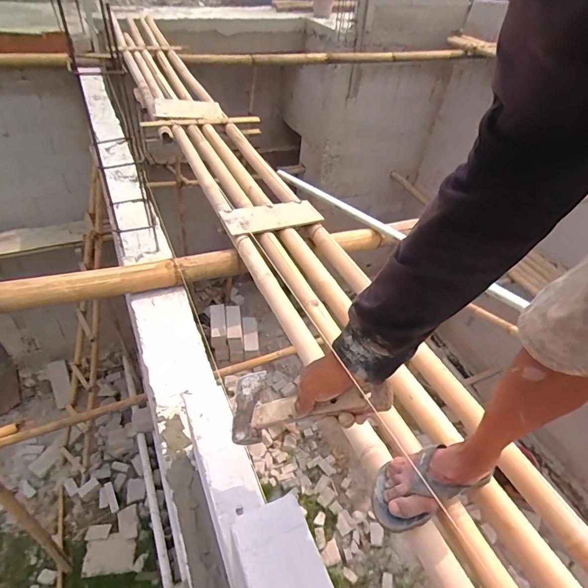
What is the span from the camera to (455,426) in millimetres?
999

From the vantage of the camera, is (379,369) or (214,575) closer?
(379,369)

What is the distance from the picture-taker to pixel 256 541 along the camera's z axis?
15.78 inches

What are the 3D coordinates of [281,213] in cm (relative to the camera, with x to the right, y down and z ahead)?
(-4.3, -27.5, 137.3)

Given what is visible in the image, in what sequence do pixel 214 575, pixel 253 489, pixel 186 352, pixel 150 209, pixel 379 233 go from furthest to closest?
pixel 379 233
pixel 150 209
pixel 186 352
pixel 214 575
pixel 253 489

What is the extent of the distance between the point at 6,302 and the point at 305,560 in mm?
1010

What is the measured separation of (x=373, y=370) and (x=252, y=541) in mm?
213

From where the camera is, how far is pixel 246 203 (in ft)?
4.93

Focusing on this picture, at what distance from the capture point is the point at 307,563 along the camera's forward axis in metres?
0.39

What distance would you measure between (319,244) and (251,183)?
383 millimetres

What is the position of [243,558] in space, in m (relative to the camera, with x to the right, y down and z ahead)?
(-0.050, 0.258, 0.391)

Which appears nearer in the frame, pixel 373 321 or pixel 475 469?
pixel 373 321

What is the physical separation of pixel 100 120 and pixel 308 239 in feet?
4.99

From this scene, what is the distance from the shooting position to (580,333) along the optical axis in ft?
1.45

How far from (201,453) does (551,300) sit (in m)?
0.56

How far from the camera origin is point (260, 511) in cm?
41.9

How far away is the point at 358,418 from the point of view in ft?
1.56

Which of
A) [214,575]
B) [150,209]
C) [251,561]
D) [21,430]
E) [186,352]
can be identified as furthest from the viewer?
[21,430]

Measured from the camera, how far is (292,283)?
113.9 cm

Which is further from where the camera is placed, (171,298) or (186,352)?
(171,298)

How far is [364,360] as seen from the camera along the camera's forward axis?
438mm

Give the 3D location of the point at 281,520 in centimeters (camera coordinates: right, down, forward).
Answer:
(-1.3, 23.5, 41.6)

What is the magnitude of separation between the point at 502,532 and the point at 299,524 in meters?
0.51
